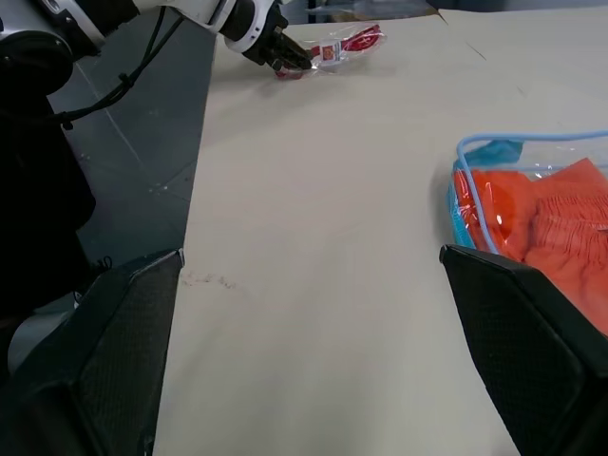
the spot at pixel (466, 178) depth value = 0.274 m.
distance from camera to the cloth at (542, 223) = 0.260 m.
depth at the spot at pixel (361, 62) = 0.514 m.
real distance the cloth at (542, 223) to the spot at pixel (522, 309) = 0.233 m.
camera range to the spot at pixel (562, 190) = 0.282 m.
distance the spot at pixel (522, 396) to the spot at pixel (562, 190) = 0.275 m.
